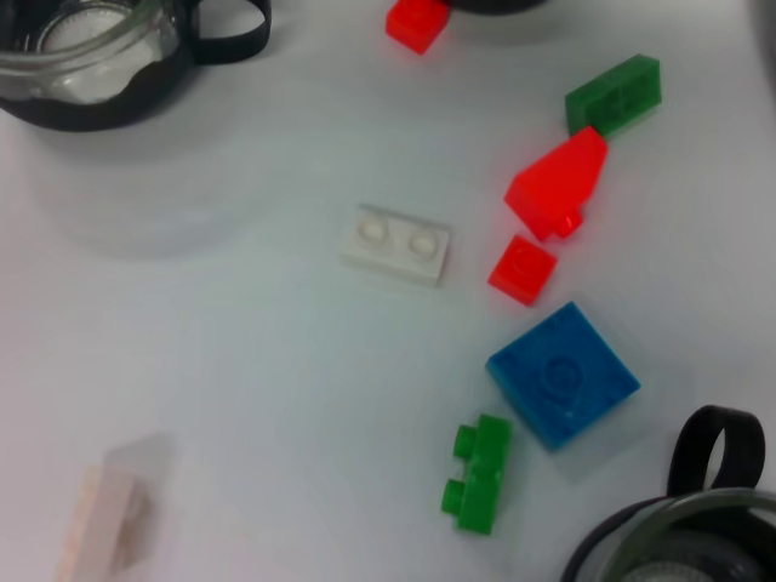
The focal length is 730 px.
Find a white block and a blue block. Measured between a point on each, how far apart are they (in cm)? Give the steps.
White block: at (383, 241), depth ≈ 22.7 cm
Blue block: at (559, 375), depth ≈ 21.4 cm
Offset across the image ≈ 6.5 cm
Depth offset = 22.7 − 21.4 = 1.3 cm
Straight-line distance = √(offset across the image² + depth offset²) = √(6.5² + 1.3²) = 6.6 cm
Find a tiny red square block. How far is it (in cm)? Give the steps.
Position in the image: (521, 273)
Edge pixels: (509, 294), (537, 246)
Apparent size = √((537 − 509)² + (294 − 246)²) = 56 px
Physical size ≈ 1.7 cm
Distance = focal length × physical size / apparent size = 730 × 1.7 / 56 = 22.2 cm
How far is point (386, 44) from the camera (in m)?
0.255
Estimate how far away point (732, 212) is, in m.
0.241
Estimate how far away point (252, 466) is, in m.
0.210
